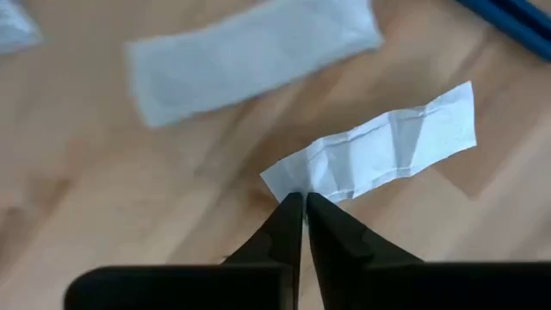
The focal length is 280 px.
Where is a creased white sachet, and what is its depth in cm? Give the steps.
Pixel: (388, 147)
Opposite edges: (272, 193), (474, 115)
Apparent size = √((474 − 272)² + (193 − 115)²) = 217 px
Physical size ≈ 7.6 cm
Depth = focal length × physical size ÷ apparent size = 280 × 7.6 ÷ 217 = 9.8 cm
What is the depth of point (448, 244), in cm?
10.7
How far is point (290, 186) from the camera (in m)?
0.101
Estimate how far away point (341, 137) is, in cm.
9.9
